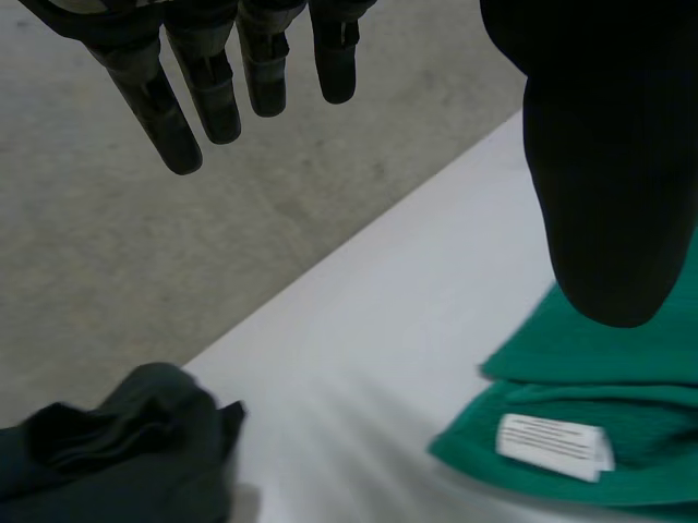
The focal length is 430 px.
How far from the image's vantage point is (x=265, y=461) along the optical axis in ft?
1.148

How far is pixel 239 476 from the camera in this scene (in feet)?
1.143

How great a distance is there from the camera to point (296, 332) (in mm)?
537

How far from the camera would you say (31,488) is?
25.8 cm

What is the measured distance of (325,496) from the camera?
0.288 m

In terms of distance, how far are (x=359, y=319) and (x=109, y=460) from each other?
10.45 inches

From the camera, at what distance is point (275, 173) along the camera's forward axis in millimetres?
694

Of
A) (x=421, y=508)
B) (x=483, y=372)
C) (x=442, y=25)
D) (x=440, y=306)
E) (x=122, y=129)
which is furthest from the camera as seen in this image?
(x=442, y=25)

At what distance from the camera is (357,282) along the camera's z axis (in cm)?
57.1

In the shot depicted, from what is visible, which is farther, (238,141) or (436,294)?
(238,141)

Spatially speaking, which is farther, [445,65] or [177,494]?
[445,65]

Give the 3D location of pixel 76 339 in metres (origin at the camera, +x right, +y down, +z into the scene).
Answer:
(-0.383, 0.104, 0.595)

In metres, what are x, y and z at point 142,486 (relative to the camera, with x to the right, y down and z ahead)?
(-0.133, 0.142, 0.272)

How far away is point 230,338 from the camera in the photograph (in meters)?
0.652

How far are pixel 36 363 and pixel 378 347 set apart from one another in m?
0.488

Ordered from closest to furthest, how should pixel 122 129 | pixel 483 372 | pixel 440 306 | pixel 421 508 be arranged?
1. pixel 421 508
2. pixel 483 372
3. pixel 440 306
4. pixel 122 129

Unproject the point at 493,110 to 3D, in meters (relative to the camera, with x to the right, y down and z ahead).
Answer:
(0.295, -0.319, 0.877)

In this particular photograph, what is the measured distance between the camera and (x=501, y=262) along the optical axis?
419mm

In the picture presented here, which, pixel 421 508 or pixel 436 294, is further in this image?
pixel 436 294

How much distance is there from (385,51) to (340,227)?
32.3 cm

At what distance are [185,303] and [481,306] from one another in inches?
18.18

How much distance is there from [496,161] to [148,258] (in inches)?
22.00

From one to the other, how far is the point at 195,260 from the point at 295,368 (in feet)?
0.953
